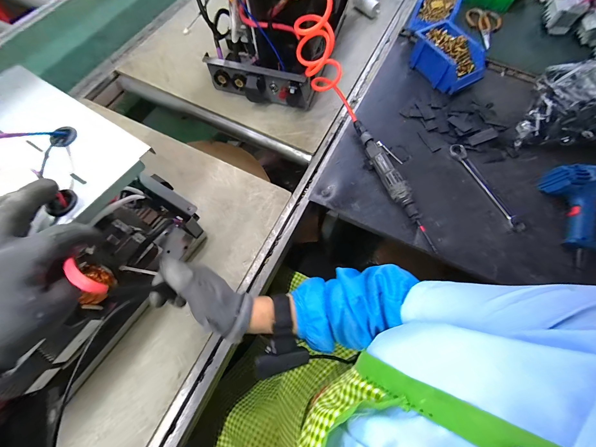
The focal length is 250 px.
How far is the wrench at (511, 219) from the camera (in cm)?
57.0
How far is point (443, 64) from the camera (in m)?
0.631
